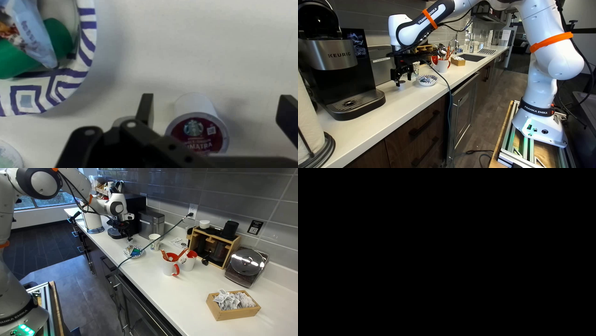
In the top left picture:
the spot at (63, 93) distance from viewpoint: 18.1 centimeters
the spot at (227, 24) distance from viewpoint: 17.8 centimeters
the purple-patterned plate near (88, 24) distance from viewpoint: 15.5 centimeters
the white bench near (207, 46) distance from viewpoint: 18.7 centimeters
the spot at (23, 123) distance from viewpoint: 24.5 centimeters
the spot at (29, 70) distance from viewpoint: 19.7 centimeters
